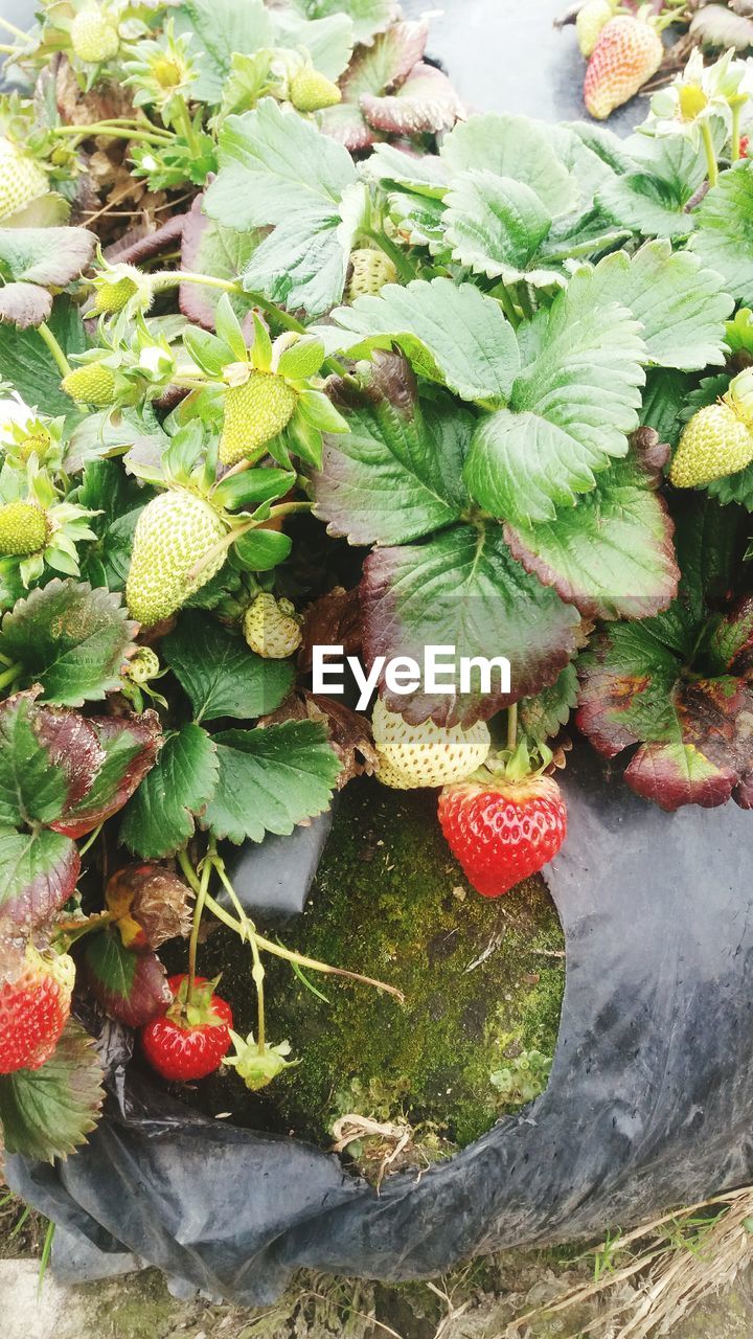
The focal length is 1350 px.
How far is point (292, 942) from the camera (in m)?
0.379
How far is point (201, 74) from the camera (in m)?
0.436
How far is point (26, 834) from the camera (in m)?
0.320
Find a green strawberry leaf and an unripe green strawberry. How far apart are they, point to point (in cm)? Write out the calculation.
Green strawberry leaf: pixel (558, 407), depth: about 30.5 cm
Unripe green strawberry: pixel (172, 554), depth: about 30.6 cm
Offset across the image: about 9.4 cm
Depth offset = 30.6 - 30.5 = 0.1 cm
Distance = sqrt(offset across the image^2 + depth offset^2) = sqrt(9.4^2 + 0.1^2) = 9.4 cm
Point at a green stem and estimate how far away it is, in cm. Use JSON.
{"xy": [299, 956], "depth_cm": 36.1}
